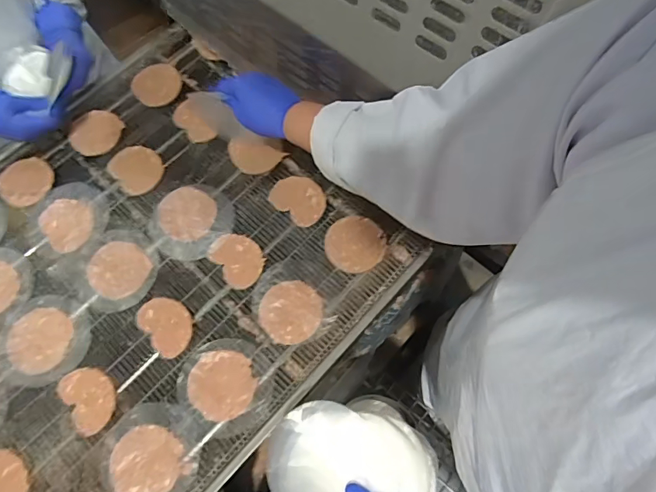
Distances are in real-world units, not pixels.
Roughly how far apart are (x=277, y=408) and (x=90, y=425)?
236 millimetres

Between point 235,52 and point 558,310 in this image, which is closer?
point 558,310

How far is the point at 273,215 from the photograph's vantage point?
687 mm

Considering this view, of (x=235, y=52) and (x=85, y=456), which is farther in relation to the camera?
(x=235, y=52)

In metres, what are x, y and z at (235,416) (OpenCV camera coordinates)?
(-0.117, 0.217, 0.581)

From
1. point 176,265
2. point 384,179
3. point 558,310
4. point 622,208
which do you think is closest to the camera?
point 622,208

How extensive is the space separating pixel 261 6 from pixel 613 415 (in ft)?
1.89

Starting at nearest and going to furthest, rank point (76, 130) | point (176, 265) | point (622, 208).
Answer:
point (622, 208), point (176, 265), point (76, 130)

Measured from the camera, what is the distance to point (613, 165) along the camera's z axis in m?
0.20

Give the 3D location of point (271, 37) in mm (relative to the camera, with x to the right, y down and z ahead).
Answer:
(-74, -278, 606)

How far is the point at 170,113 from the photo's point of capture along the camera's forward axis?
0.77 m

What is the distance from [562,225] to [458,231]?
7.04 inches

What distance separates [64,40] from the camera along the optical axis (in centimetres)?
73.5

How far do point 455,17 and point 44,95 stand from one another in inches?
25.46

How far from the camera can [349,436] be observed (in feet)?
1.60

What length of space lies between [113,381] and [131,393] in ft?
0.10

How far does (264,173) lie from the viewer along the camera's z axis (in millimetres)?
724

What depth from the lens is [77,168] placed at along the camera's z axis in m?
0.75

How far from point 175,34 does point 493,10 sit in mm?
640

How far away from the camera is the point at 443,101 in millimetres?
409

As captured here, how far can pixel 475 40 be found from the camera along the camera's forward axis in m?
0.42

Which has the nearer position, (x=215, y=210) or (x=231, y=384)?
(x=231, y=384)

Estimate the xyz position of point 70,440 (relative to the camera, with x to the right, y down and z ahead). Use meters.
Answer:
(-0.320, 0.244, 0.584)
